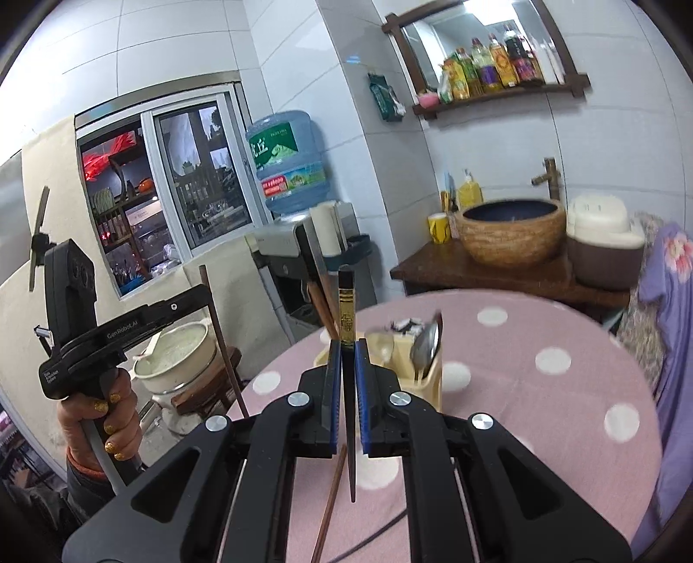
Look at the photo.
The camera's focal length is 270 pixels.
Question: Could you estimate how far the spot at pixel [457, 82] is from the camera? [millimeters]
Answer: 735

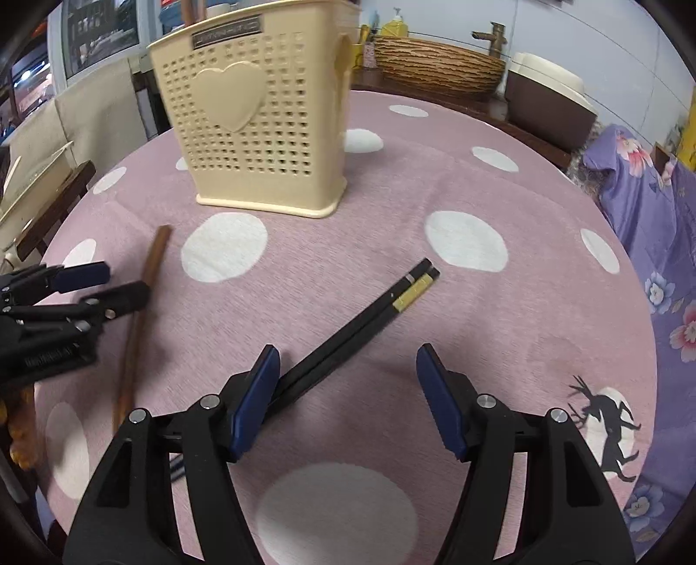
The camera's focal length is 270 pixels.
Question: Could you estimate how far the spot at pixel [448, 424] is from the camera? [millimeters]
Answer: 74

